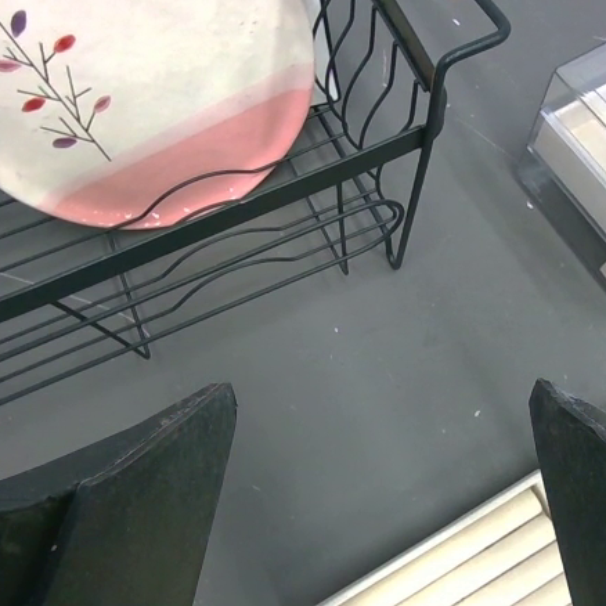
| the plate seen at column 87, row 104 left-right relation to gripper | left |
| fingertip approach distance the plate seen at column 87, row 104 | 21.2 centimetres |
